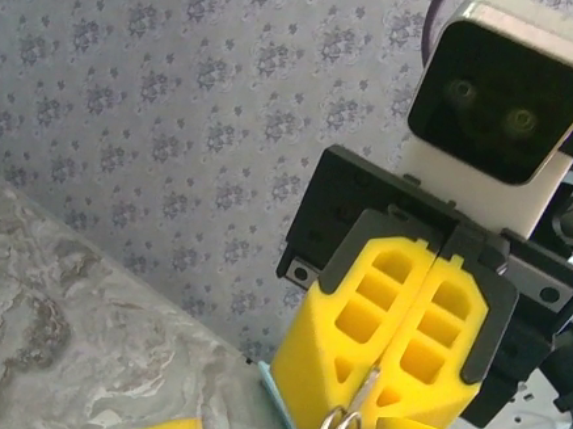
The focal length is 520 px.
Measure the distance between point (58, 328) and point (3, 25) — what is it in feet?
1.477

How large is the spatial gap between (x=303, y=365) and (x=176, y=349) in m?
0.592

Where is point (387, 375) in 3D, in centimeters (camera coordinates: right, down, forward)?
(2.5, 4.0, 12.5)

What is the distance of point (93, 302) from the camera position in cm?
65.8

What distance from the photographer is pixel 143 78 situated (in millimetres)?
734

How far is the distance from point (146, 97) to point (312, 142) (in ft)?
0.806

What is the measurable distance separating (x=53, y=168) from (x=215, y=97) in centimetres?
28.9

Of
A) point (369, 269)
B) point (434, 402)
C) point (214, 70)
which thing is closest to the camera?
point (434, 402)

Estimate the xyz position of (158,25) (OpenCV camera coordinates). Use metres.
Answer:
(-0.173, -0.253, 0.709)

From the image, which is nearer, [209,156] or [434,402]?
[434,402]

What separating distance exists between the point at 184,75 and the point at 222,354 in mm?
397

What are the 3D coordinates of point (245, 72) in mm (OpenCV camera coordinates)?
(-55, -190, 709)

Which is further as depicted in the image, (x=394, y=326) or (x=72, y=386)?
(x=72, y=386)

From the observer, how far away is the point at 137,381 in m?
0.599

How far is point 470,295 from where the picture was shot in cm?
14.5

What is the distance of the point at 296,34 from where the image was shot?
68.4 cm

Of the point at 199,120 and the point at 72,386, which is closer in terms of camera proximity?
the point at 72,386

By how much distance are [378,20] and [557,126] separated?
0.570 meters

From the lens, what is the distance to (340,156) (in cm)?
17.8

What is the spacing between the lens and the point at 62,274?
66.2 cm

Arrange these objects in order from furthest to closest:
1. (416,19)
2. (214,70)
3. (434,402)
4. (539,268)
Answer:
1. (214,70)
2. (416,19)
3. (539,268)
4. (434,402)

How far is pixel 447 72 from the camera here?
14.5cm

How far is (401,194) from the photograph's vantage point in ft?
0.571
